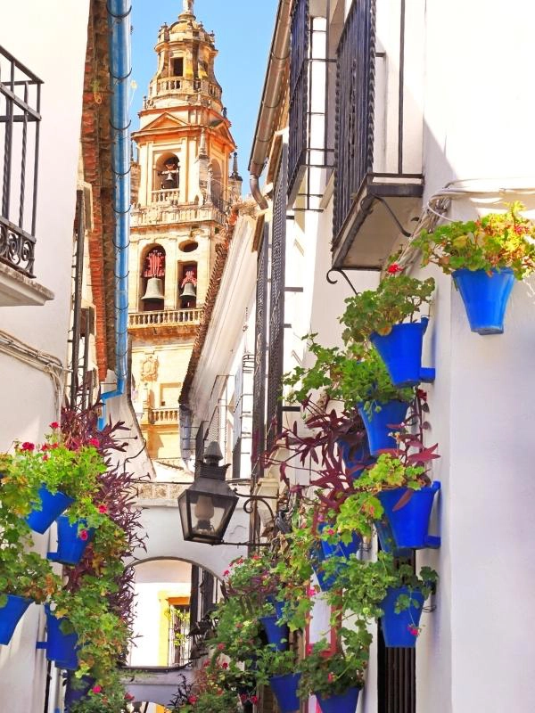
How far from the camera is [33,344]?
17655mm

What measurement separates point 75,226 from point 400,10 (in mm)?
12989

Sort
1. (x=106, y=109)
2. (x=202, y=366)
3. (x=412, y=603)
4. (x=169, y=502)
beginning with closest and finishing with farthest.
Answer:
1. (x=412, y=603)
2. (x=106, y=109)
3. (x=169, y=502)
4. (x=202, y=366)

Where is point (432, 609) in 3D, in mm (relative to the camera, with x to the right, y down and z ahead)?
(623, 958, 10007)

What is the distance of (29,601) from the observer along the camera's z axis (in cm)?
1263

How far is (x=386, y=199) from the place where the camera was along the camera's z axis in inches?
437

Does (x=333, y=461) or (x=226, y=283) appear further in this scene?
(x=226, y=283)

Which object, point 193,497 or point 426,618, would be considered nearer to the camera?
point 426,618

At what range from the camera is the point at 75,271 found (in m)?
23.0

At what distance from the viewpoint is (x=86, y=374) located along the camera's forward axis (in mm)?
26727

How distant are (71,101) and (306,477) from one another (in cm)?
349

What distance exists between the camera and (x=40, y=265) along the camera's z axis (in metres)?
18.3

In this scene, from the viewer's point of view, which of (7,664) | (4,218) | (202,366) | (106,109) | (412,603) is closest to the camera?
(412,603)

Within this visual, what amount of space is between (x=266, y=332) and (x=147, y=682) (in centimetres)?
3363

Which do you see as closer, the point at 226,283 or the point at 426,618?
the point at 426,618

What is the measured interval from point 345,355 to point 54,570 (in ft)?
31.6

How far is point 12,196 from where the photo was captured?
16689 mm

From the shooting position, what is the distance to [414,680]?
1143cm

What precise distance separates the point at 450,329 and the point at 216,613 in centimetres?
1272

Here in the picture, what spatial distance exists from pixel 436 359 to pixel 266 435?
616 inches

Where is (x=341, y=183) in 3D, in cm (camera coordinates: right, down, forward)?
(37, -87, 1326)

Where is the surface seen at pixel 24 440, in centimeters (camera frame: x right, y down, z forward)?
(-158, 55, 1723)

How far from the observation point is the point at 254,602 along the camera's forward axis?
2156 cm
